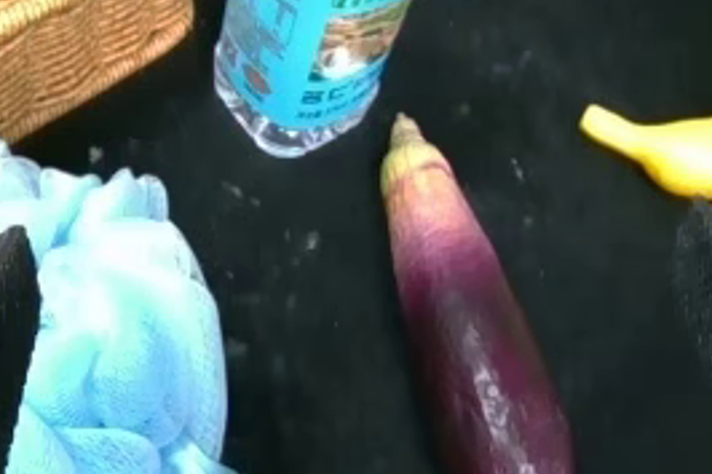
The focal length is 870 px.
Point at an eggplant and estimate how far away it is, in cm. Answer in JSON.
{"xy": [501, 427], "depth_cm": 28.2}
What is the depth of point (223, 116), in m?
0.355
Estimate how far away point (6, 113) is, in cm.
31.7
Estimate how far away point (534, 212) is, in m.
0.362
